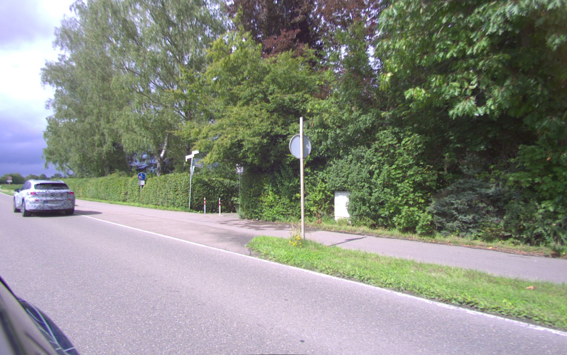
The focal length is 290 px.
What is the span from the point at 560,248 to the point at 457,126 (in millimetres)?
4340

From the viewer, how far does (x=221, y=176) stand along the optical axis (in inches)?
875

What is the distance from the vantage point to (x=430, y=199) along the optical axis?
10.1 metres

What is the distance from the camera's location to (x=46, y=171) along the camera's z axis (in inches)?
1738

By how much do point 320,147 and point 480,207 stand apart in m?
5.59

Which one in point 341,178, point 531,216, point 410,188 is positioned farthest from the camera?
point 341,178

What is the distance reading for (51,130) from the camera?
126 ft

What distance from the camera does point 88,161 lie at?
3463 centimetres

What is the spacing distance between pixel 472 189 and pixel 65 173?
5535cm

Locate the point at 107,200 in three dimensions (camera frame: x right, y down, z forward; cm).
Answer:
(-1659, 225, 2855)

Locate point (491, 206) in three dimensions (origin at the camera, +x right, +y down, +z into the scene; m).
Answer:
(5.96, 0.83, 8.29)

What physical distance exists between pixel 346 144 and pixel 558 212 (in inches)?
245

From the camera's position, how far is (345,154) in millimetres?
10914

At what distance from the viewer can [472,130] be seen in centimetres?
874

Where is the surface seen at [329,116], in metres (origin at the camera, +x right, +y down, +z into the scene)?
(1.82, -2.09, 10.59)

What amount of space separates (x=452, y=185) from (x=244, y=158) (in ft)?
25.9

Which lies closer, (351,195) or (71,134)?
(351,195)

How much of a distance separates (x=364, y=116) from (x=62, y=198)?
12501mm

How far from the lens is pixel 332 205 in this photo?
40.0 feet

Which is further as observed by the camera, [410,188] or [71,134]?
[71,134]

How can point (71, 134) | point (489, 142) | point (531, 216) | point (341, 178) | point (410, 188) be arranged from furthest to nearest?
1. point (71, 134)
2. point (341, 178)
3. point (410, 188)
4. point (489, 142)
5. point (531, 216)

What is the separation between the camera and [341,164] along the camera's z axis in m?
10.9

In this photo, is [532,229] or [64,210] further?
[64,210]
